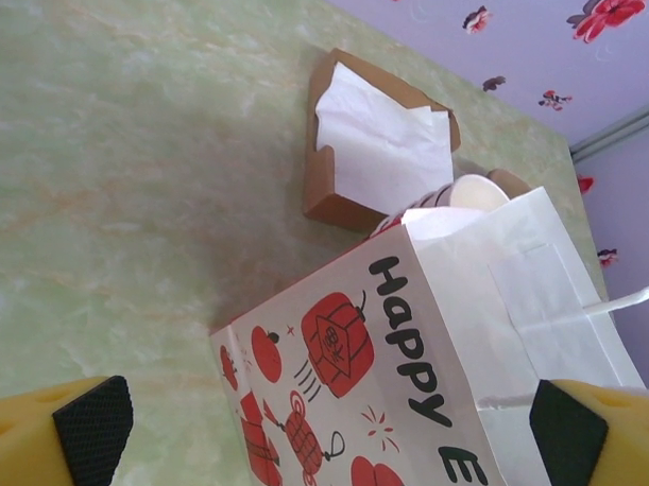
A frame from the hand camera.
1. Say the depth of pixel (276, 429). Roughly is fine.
I'd estimate 28 cm.
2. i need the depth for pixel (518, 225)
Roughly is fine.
Its depth is about 21 cm.
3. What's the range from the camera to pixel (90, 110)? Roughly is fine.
It's about 38 cm away.
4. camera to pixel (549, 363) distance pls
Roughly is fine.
It's roughly 23 cm from the lens.
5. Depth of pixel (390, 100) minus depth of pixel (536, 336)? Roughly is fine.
Something like 34 cm.
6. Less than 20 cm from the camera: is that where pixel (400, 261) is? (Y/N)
Y
